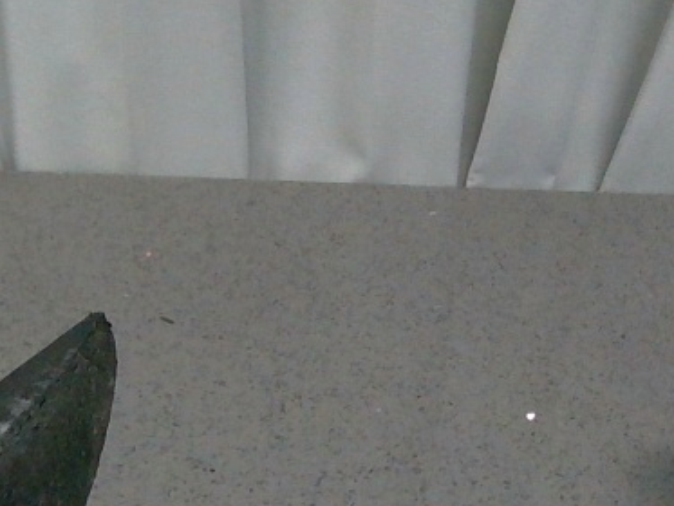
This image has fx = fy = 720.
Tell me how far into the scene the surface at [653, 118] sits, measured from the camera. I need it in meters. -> I'd say 0.616 meters.
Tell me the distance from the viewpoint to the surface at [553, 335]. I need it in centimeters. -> Depth: 51.3 centimeters.
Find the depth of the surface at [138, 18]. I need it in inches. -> 22.1 inches from the camera.
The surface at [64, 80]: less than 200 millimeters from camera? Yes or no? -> no
